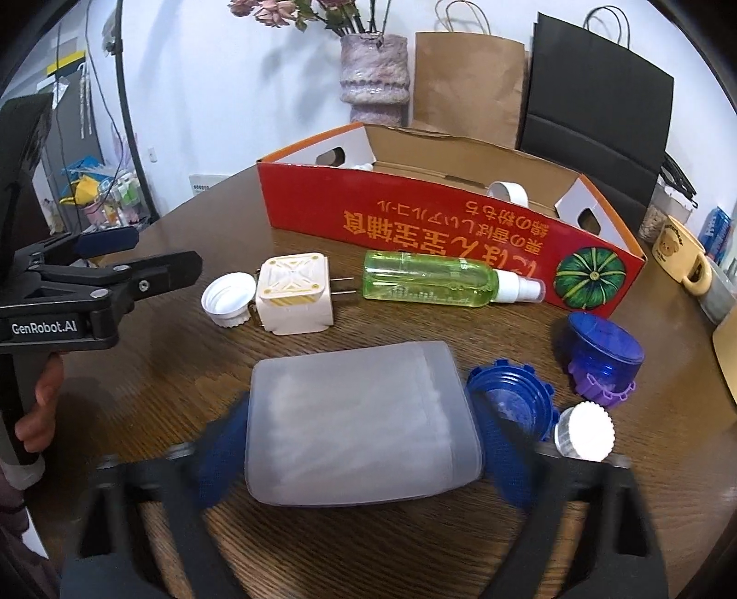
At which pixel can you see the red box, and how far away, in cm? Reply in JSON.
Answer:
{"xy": [437, 230], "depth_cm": 19.2}

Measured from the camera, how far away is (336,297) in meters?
0.193

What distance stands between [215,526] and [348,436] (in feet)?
0.285

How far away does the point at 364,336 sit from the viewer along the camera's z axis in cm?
17.0

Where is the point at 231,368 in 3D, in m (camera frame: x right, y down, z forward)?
(-0.078, 0.033, 0.153)

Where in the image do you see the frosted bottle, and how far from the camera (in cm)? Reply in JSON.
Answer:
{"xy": [359, 419], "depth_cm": 9.3}

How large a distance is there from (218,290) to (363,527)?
6.58 inches

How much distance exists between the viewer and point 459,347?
164mm

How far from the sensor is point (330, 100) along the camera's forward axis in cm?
52.8

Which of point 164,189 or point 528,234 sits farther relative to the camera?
point 164,189

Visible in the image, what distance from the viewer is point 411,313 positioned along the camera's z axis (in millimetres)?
183

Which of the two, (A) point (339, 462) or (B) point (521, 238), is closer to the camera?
(A) point (339, 462)

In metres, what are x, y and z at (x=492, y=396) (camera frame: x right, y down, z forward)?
(0.065, 0.043, 0.129)

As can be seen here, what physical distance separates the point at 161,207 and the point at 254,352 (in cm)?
168.1

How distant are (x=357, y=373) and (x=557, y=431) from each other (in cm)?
11.4

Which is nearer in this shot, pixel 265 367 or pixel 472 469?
pixel 472 469

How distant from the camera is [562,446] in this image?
0.353 ft

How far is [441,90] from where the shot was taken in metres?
0.376

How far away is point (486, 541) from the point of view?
87mm
